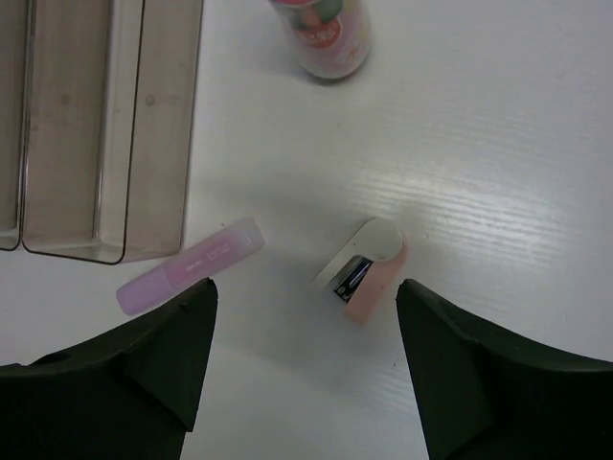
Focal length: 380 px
**Could you work out the distance between point (142, 276) and the lilac stick @ (190, 266) in cm? A rough figure will do.**
4

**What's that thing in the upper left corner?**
A clear tray with compartments

**What distance separates point (165, 154) from the camera in cm? A rough figure will do.**
25

**For this image, determine the depth of the lilac stick @ (190, 266). Measure in cm. A rough figure will do.**
26

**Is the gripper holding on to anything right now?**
No, nothing

**Determine whether point (230, 76) is positioned at a distance of less than 60 cm from the camera. Reply YES or NO.**
YES

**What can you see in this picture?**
Two dark gripper fingers reach over a pale tabletop with a pink tube, a small pink and white object, a clear tray and part of a colourful container.

